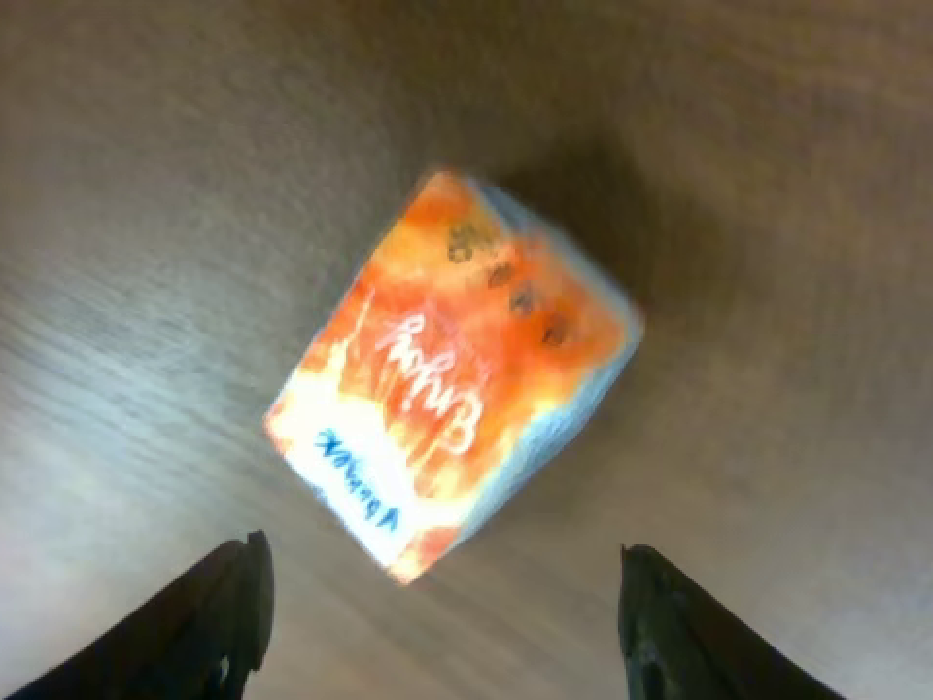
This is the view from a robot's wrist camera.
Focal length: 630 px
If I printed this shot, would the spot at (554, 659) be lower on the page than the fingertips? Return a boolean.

true

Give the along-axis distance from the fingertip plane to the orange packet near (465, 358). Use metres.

0.017

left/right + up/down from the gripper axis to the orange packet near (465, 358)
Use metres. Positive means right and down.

0.005, -0.029

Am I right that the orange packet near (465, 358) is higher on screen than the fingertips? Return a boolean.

true

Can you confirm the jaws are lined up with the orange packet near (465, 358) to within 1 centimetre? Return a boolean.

false

